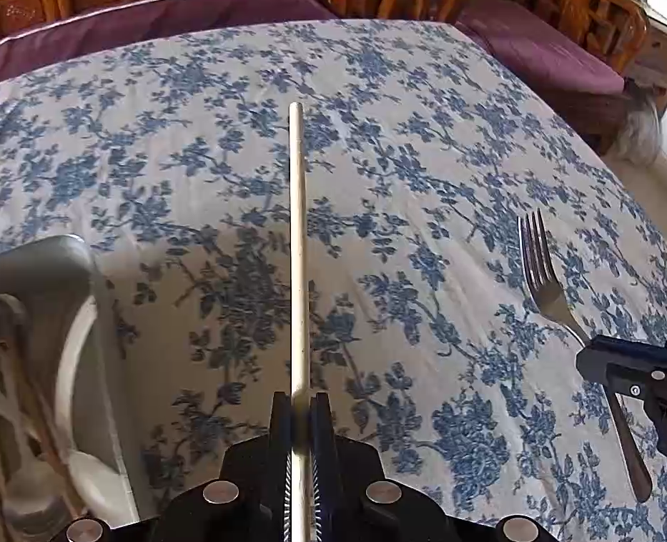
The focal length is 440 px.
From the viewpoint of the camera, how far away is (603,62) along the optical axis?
0.98 m

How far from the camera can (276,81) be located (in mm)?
464

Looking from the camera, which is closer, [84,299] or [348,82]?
[84,299]

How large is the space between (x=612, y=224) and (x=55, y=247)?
0.50m

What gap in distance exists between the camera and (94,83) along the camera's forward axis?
443mm

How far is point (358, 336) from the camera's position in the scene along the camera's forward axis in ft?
0.94

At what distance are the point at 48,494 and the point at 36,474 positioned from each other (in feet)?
0.06

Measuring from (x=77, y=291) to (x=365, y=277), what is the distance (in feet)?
0.68

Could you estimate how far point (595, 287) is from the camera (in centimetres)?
34.1

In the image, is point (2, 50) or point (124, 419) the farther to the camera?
point (2, 50)

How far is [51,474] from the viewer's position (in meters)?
0.18

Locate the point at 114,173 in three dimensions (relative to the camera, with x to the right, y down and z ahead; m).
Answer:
(-0.193, -0.090, 0.351)

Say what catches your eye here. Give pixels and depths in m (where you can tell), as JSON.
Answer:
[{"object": "pale wooden chopstick", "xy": [297, 254]}, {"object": "purple bench", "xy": [537, 47], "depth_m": 0.901}, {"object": "blue floral cloth", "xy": [445, 154], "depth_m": 0.417}]

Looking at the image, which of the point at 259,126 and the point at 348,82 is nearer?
the point at 259,126

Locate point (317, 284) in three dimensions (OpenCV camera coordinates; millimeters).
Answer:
(-11, 10, 305)

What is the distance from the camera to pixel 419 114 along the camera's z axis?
18.02 inches

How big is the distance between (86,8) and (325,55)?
85.7cm

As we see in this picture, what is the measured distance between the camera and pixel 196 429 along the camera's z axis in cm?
23.4
